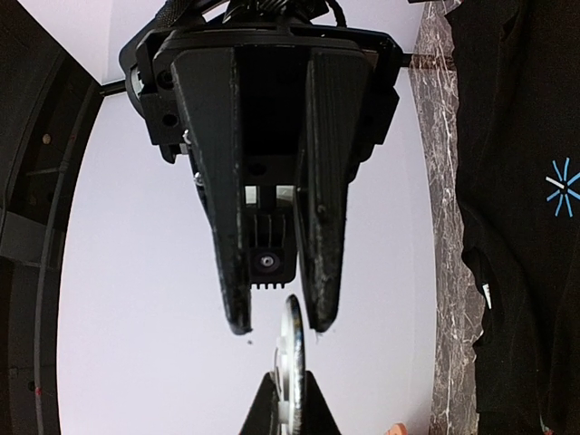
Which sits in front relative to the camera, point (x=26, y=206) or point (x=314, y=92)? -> point (x=314, y=92)
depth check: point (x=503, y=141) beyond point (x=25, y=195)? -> No
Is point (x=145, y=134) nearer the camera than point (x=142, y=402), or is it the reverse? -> Point (x=142, y=402) is the nearer one.
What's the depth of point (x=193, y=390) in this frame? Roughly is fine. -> Looks like 0.59m.
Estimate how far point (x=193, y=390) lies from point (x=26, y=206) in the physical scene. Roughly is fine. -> I get 2.52m.
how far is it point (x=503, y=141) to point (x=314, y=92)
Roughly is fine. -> approx 0.33m
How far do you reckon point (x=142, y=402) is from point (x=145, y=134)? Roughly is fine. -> 0.69m or so.
